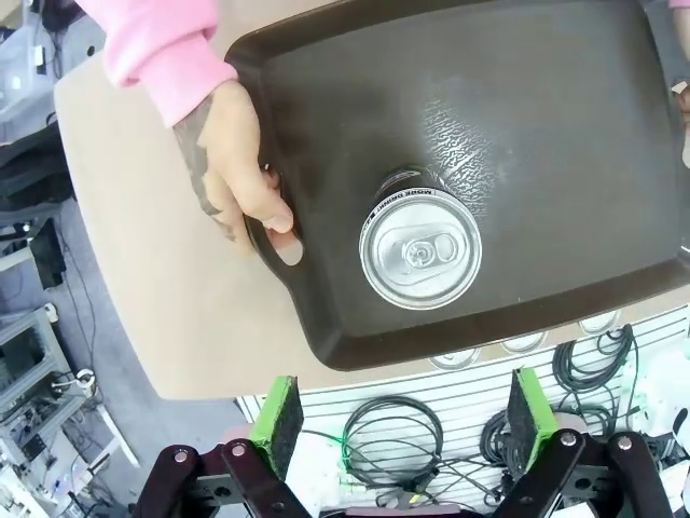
Query: What's the distance between pixel column 597, row 48 and pixel column 554, row 161 in inches? Leave out the unit.
Result: 4.5
Query: Depth of pixel column 597, row 48 from the viewer in inches? Leave out the unit.
Result: 9.7
Query: Depth to the tray at column 561, row 130, please. (Unit: inches) Leave out the unit.
Result: 10.9
Query: Does the camera see pixel column 113, row 477 from a shorter distance than pixel column 60, row 381?
Result: No
Query: I need to know which of pixel column 307, row 259 and pixel column 437, row 271 is farther from the camera.
Result: pixel column 307, row 259
